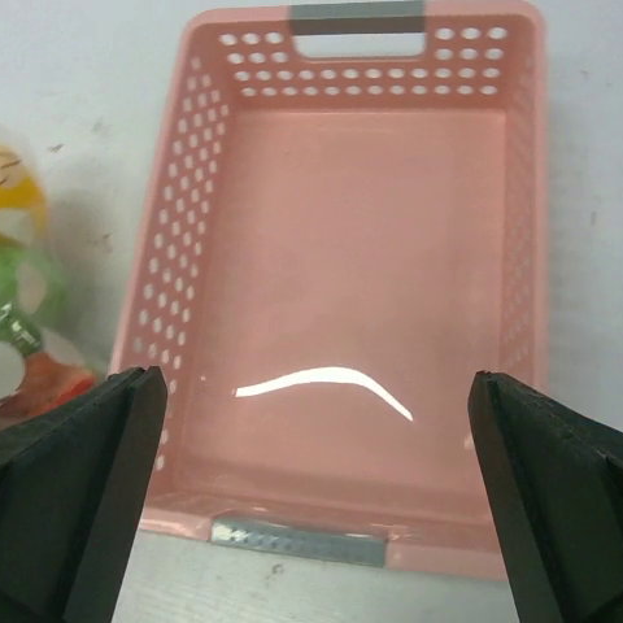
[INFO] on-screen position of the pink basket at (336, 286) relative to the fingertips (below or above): Above
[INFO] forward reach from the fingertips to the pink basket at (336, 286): 16.3 cm
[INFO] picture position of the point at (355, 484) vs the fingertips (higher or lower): Lower
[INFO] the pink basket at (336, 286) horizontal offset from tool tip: Right 1.0 cm
